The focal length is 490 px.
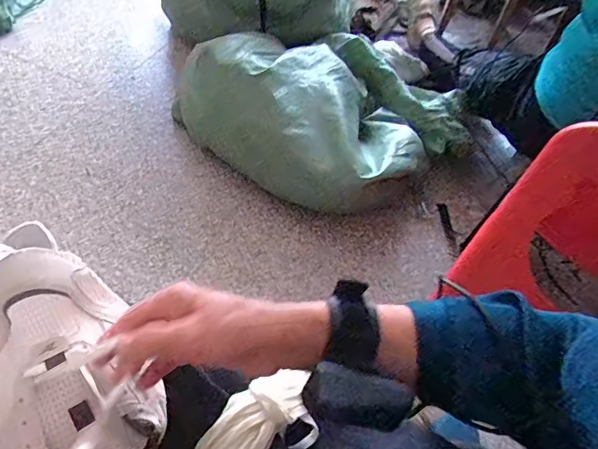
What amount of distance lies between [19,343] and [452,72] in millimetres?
1272

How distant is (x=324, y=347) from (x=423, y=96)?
1.039 metres

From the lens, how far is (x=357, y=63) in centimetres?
129.9

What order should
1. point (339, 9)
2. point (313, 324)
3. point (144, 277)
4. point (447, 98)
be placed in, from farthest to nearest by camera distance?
point (339, 9) > point (447, 98) > point (144, 277) > point (313, 324)

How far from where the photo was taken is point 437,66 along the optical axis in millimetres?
1477

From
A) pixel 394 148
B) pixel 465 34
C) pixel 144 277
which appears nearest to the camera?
pixel 144 277

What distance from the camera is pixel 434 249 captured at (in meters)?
1.186

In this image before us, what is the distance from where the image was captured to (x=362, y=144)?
3.997 ft

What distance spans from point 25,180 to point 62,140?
15.9 centimetres

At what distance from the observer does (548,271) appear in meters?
1.121

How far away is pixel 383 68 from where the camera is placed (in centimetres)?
127.9

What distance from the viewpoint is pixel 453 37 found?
1986mm

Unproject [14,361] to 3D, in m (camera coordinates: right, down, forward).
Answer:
(-0.221, 0.106, 0.361)

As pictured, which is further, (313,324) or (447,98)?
(447,98)

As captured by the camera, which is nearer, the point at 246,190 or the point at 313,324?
the point at 313,324

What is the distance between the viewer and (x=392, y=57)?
4.826 ft

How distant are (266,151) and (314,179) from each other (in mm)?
143

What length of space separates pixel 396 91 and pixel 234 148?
437 mm

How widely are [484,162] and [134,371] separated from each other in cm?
110.8

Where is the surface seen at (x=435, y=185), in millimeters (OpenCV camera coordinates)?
(333, -96, 1247)

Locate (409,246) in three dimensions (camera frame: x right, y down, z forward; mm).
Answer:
(255, 50, 1169)

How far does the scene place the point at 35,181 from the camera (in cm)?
118.9

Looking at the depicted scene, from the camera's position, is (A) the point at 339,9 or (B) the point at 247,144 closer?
(B) the point at 247,144
